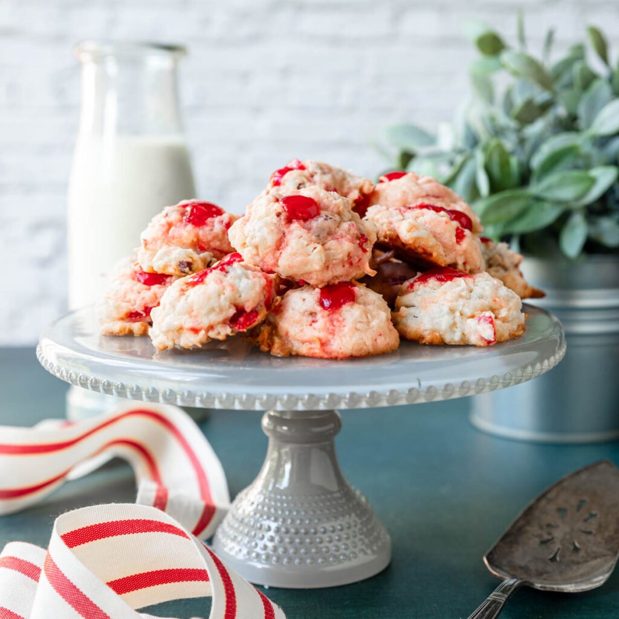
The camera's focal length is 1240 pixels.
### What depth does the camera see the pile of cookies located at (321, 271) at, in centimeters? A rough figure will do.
53 cm.

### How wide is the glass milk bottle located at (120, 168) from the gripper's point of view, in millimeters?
Probably around 79 mm.

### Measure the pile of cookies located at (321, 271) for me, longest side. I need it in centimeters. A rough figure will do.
It comes to about 18 cm.

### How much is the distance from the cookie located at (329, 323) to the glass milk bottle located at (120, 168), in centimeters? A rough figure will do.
It's about 33 cm.

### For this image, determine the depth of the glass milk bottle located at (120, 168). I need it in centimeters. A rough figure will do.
81 cm.

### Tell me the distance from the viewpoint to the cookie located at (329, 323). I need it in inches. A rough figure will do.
About 21 in.

